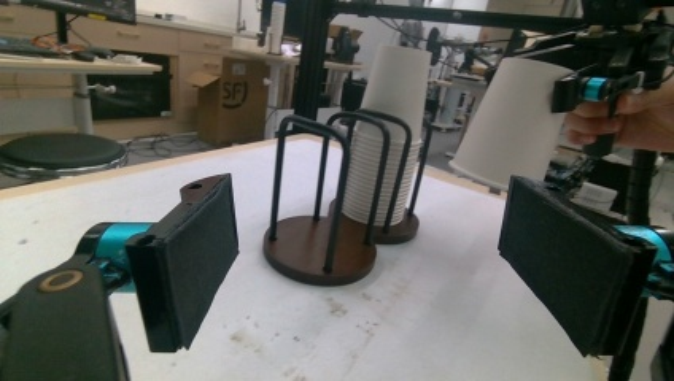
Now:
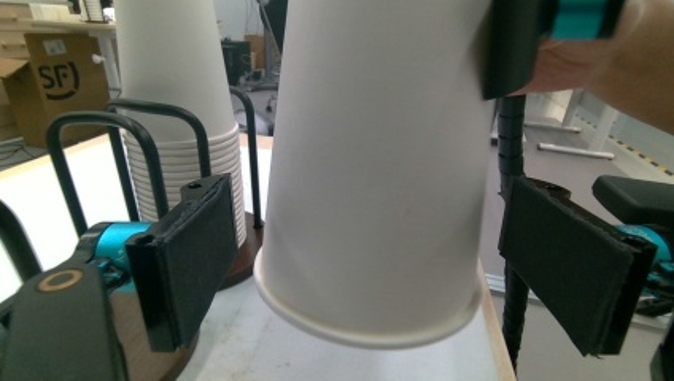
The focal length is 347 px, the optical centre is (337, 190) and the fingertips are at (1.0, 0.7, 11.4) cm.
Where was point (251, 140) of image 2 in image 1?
[424, 155]
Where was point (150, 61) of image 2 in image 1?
[388, 87]
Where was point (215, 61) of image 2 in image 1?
[423, 92]
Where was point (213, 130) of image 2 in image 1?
[412, 138]
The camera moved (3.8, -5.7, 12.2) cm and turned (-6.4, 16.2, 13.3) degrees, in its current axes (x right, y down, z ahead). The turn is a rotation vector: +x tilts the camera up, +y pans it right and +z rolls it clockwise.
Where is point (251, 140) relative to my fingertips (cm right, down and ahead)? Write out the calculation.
Same point in image 1: (424, 155)
Lens distortion: small
With the camera's turn undone = (424, 155) rotated by (6.4, -16.2, -13.3) degrees = (311, 109)
Disparity in x = 311 - 251 = 60 px
Pixels from centre = 311 - 337 = -26 px
Depth = (focal length · move right - pixels from centre · move ahead) / disparity = (347 · 3.8 - (-26) · 12.2) / 60 = (1318.6 - (-317.2)) / 60 = 1635.8 / 60 = 27.3 cm
Right of the camera = (x - centre x) · depth / focal length = (251 - 337) · 27.3 / 347 = -6.8 cm
Down from the camera = (y - centre y) · depth / focal length = (140 - 190) · 27.3 / 347 = -3.9 cm
From the fingertips = (right, down, depth) - fingertips = (-6.8, -3.9, 27.3) - (1.0, 0.7, 11.4) = (-7.8, -4.6, 15.9) cm
If I closed now, would that point be between the fingertips? no
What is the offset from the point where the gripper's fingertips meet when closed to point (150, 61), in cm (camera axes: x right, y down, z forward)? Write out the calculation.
Same point in image 1: (388, 87)
Lens distortion: small
With the camera's turn undone = (388, 87) rotated by (6.4, -16.2, -13.3) degrees = (259, 44)
Disparity in x = 259 - 150 = 109 px
Pixels from centre = 259 - 337 = -78 px
Depth = (focal length · move right - pixels from centre · move ahead) / disparity = (347 · 3.8 - (-78) · 12.2) / 109 = (1318.6 - (-951.6)) / 109 = 2270.2 / 109 = 20.8 cm
Right of the camera ≈ -11.4 cm
Down from the camera ≈ -7.9 cm
From the fingertips = (right, down, depth) - fingertips = (-11.4, -7.9, 20.8) - (1.0, 0.7, 11.4) = (-12.4, -8.6, 9.4) cm
If I closed now, would that point be between the fingertips? no
